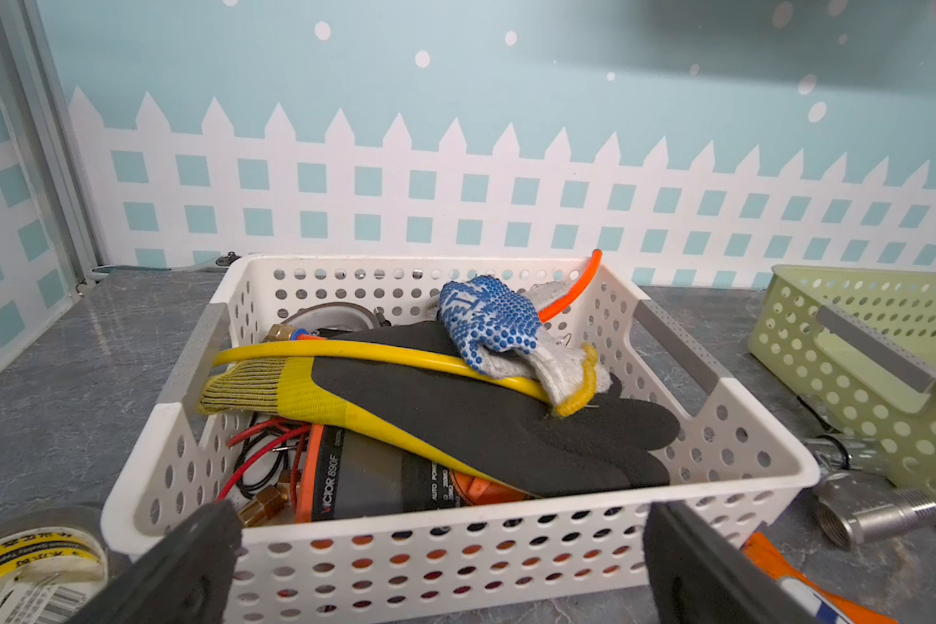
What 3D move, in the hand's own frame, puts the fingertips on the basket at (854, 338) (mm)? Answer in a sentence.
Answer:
You'd move 301 millimetres to the right, 80 millimetres down and 195 millimetres forward.
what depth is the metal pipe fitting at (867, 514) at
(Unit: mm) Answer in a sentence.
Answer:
It's 244 millimetres away.
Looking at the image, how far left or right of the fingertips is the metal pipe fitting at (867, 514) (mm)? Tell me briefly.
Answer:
Probably 247 millimetres to the right.
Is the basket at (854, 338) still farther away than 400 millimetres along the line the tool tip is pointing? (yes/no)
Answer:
no
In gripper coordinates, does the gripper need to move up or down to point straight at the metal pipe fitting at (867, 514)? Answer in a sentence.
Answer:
Move the gripper down.
